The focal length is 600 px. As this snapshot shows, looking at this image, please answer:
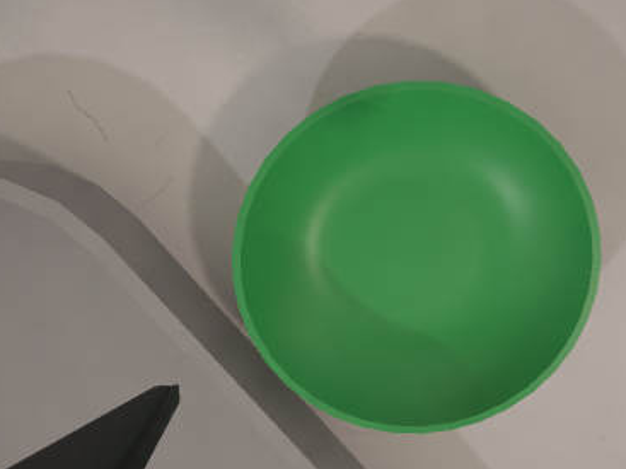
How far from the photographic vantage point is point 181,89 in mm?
227

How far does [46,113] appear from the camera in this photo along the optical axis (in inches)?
9.19

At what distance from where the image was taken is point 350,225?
0.231m

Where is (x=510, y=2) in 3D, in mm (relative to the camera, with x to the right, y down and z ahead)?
(71, -84, 209)

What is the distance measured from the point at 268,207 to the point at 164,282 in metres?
0.048

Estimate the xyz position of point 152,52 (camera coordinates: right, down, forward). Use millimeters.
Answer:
(-59, -67, 224)

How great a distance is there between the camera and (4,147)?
0.238 m

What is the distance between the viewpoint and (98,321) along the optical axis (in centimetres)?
25.0

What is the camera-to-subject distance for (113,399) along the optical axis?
0.259m

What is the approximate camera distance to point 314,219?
0.752 feet

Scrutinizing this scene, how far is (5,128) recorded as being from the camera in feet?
0.775

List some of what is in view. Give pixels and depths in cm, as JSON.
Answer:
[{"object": "bowl", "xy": [417, 256], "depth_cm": 23.2}]
